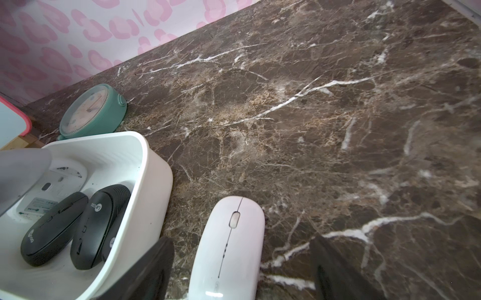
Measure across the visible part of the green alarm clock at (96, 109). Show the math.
True size ≈ 13.3 cm
Edges: (64, 114), (126, 105)
Size in the image = sqrt((126 - 64)^2 + (114 - 105)^2) = 63 px
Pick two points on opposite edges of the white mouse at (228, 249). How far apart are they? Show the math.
True size ≈ 5.7 cm
Edges: (198, 245), (261, 255)
Size in the image = sqrt((261 - 198)^2 + (255 - 245)^2) = 64 px
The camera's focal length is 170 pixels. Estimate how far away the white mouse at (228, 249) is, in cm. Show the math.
Distance from the camera = focal length * true size / size in the image = 170 * 5.7 / 64 = 15.1 cm
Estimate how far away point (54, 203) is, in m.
0.261
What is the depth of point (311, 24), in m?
0.294
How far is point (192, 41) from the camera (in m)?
0.402
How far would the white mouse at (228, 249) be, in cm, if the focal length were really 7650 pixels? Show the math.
Distance from the camera = focal length * true size / size in the image = 7650 * 5.7 / 64 = 681.3 cm
